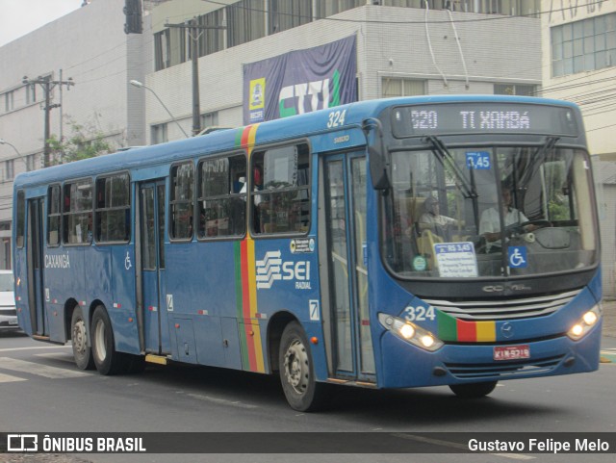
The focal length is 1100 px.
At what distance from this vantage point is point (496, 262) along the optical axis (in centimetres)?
1015

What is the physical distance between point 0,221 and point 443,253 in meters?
60.9

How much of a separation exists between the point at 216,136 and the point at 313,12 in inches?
1131

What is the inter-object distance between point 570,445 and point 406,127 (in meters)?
3.26

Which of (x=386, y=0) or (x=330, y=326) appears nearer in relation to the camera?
(x=330, y=326)

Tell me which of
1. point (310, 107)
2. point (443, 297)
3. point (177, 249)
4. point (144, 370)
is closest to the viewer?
point (443, 297)

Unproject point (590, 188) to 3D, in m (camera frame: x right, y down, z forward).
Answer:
(2.81, -0.43, 10.95)

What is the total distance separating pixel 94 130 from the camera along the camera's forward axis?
183ft

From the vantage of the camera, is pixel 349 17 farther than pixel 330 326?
Yes

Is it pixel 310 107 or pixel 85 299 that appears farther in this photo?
pixel 310 107

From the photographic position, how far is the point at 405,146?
1026 cm

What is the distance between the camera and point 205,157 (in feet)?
44.5

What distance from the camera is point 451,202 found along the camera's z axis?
400 inches

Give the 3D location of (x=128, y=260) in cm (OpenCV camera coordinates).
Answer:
(-258, 41, 1579)

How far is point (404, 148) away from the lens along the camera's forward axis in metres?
10.3

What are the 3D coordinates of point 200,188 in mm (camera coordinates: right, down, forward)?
(-1333, -538, 13648)

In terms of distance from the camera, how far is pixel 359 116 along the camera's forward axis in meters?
10.6

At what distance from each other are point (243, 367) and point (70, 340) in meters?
6.06

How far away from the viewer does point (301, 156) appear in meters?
11.5

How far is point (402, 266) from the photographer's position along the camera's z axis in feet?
33.1

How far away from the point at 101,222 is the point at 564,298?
8.48m

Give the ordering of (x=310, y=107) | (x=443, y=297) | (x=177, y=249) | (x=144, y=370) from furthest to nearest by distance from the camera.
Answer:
(x=310, y=107) > (x=144, y=370) > (x=177, y=249) > (x=443, y=297)

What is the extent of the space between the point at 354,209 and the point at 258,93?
104 feet
